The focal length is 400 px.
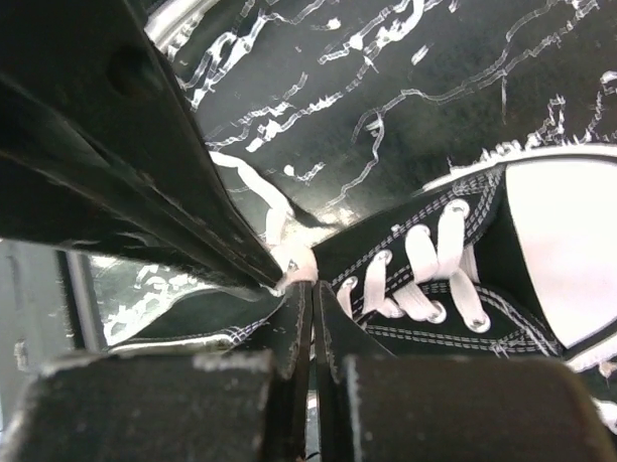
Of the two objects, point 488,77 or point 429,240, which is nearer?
point 429,240

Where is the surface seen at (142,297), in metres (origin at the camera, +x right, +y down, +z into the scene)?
(-0.123, 0.050, 0.294)

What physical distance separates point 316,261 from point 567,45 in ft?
0.487

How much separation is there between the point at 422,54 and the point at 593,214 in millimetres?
123

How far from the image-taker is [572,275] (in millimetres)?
131

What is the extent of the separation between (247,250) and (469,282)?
0.083 meters

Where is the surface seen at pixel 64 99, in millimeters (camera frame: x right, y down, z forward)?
(-35, -19, 57)

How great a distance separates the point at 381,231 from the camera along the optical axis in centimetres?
16.8

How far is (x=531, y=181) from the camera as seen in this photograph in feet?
0.456

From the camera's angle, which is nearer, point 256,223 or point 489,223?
point 489,223

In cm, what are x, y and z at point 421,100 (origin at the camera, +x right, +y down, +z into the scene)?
(5.9, -6.8, 20.5)

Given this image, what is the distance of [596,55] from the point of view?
0.168m

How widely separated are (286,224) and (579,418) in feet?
0.691

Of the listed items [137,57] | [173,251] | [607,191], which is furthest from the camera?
[607,191]

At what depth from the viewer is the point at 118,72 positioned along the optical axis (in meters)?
0.061

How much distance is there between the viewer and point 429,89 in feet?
0.666

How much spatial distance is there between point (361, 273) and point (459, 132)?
93 millimetres

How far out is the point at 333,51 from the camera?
0.234 m

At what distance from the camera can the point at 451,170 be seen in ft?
0.635

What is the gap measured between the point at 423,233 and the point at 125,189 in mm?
107

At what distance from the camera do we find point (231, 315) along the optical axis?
0.187m

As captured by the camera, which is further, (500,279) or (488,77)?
(488,77)

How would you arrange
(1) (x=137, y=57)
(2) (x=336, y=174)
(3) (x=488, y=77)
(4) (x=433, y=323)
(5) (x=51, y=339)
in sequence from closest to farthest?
(1) (x=137, y=57) → (4) (x=433, y=323) → (3) (x=488, y=77) → (2) (x=336, y=174) → (5) (x=51, y=339)
